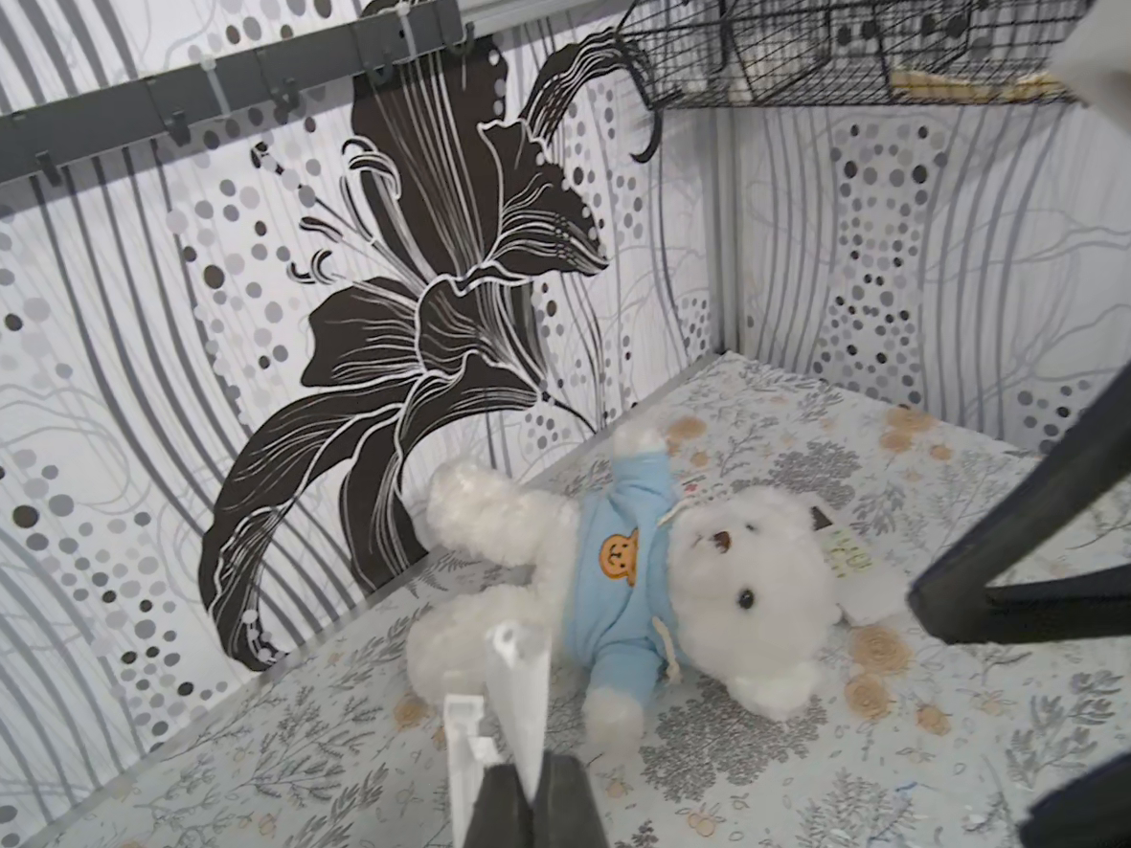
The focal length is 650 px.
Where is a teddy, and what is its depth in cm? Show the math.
Location: (663, 582)
Edge pixels: (425, 533), (824, 639)
Size in pixels = √((824 - 425)² + (639 - 533)²) = 413 px
Actual size ≈ 30.0 cm
Distance = focal length × actual size / size in pixels = 650 × 30.0 / 413 = 47.2 cm
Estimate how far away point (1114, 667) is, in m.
0.434
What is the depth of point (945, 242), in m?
0.633
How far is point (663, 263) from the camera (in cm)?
77.7
